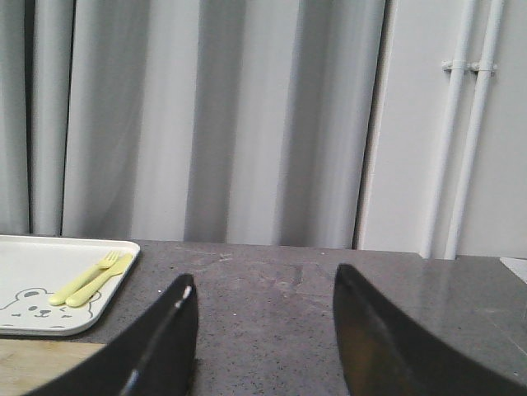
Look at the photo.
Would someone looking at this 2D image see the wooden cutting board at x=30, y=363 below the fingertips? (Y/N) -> Y.
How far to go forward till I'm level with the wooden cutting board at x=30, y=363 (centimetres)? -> About 20 centimetres, forward only.
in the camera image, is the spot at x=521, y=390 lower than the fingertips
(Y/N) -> Y.
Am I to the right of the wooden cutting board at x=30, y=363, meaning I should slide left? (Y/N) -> Y
